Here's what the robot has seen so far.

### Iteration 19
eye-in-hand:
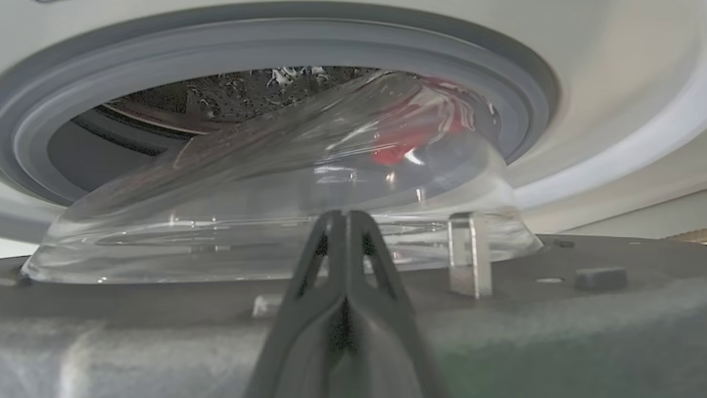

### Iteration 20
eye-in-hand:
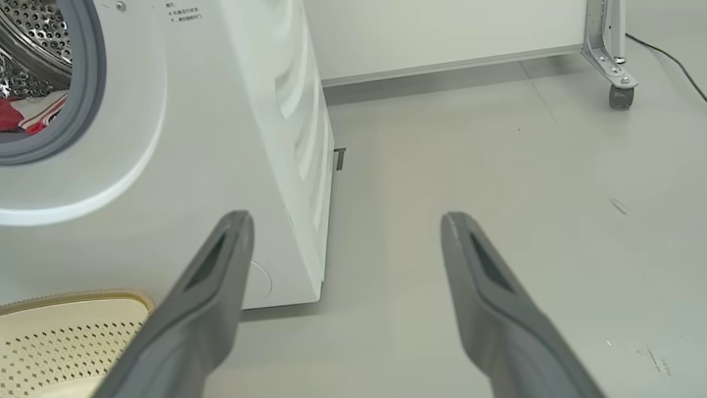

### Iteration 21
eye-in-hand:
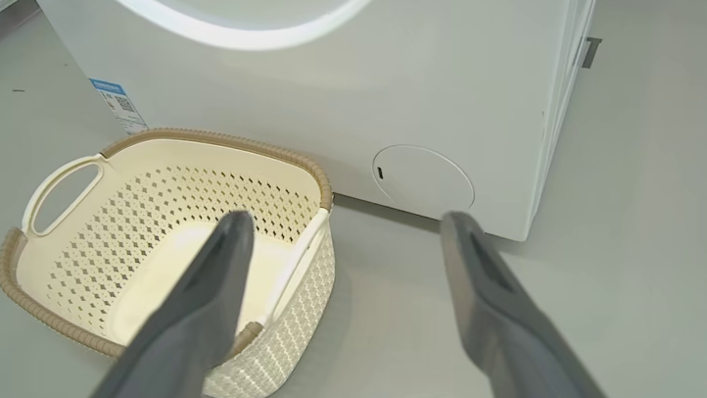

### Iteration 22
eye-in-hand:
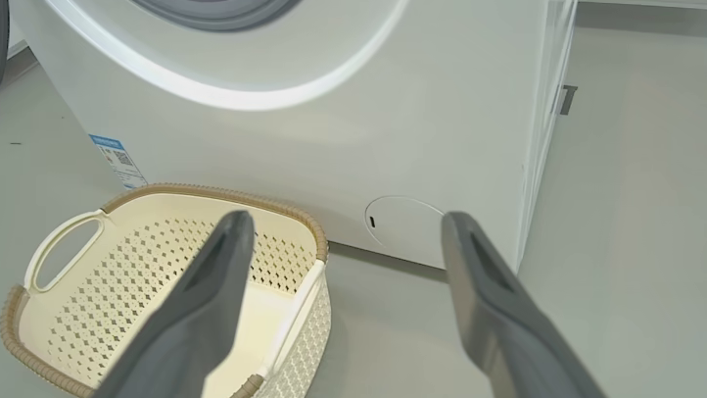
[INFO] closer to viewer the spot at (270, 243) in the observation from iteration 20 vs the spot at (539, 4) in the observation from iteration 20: the spot at (270, 243) in the observation from iteration 20
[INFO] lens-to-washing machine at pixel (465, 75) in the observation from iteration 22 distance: 37.1 cm
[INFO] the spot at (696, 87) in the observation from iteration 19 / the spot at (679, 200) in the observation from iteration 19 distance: 21.8 cm
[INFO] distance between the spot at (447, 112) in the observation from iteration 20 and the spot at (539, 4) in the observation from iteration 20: 27.1 cm
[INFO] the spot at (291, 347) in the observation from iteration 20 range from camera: 62.3 cm
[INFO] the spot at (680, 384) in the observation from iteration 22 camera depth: 44.3 cm
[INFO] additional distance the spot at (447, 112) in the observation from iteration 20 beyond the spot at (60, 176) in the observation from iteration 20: 52.3 cm
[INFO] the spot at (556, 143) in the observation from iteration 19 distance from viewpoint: 29.2 cm
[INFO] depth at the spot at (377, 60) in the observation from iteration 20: 104.5 cm
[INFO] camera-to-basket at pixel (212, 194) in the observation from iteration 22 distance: 51.9 cm
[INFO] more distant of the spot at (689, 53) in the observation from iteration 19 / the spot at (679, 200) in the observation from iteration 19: the spot at (679, 200) in the observation from iteration 19
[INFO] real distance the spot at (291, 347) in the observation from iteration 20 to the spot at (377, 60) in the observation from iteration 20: 66.2 cm
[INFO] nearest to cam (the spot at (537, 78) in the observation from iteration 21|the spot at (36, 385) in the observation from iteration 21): the spot at (537, 78) in the observation from iteration 21
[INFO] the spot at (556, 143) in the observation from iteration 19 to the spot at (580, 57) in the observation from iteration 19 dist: 10.0 cm
